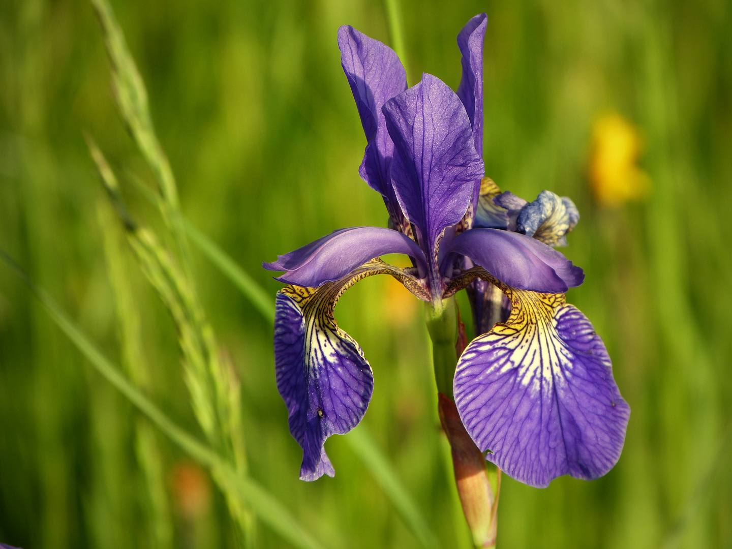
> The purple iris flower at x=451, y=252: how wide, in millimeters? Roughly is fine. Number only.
58
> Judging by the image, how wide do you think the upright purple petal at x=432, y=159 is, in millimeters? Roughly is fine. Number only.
16
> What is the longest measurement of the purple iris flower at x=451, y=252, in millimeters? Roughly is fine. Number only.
87
